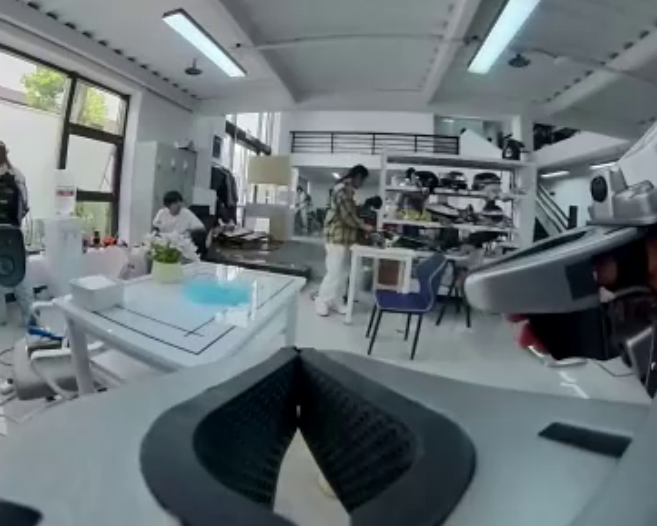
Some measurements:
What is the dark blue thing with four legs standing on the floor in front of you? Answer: It is a chair.
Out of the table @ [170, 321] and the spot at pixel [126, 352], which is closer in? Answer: The spot at pixel [126, 352].
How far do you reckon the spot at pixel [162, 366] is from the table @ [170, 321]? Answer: 0.6 ft.
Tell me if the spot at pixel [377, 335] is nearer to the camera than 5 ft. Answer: No.
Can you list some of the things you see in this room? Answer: I can see white tables, a chair, potted flowers, a white box, shelves full of items, windows, ceiling lights and a few people.
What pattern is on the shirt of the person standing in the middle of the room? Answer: The shirt has a plaid pattern.
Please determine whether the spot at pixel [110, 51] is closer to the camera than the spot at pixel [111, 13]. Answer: No.
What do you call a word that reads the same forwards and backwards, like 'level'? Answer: It is called a palindrome.
